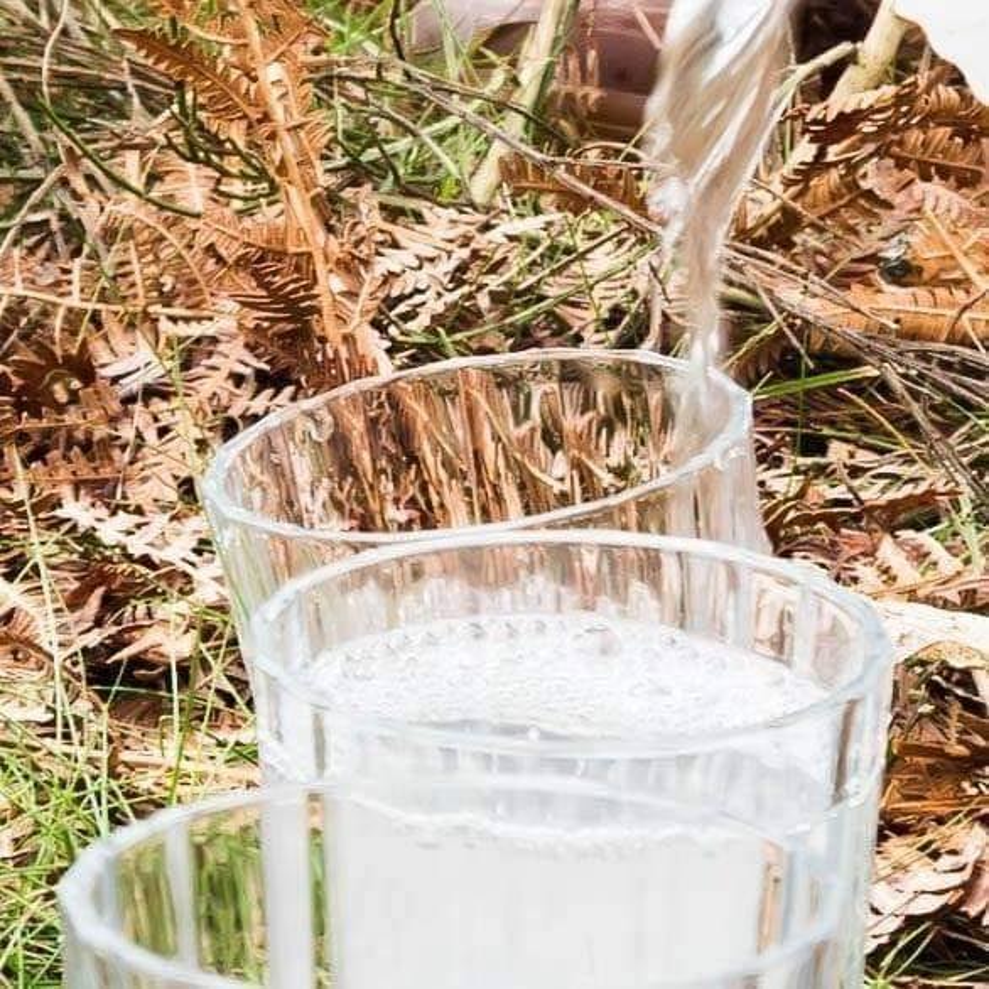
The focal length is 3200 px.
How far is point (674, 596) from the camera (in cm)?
39.6
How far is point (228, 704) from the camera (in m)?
0.595
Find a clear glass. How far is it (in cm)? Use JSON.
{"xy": [481, 461], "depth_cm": 51.8}
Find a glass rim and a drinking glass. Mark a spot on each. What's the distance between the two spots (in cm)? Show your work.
Glass rim: at (294, 795), depth ≈ 33.4 cm
Drinking glass: at (601, 718), depth ≈ 39.0 cm
Gap across the image ≈ 3.4 cm
Depth gap = 39.0 − 33.4 = 5.6 cm
Straight-line distance = √(gap across the image² + depth gap²) = √(3.4² + 5.6²) = 6.6 cm
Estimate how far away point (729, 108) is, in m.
0.540
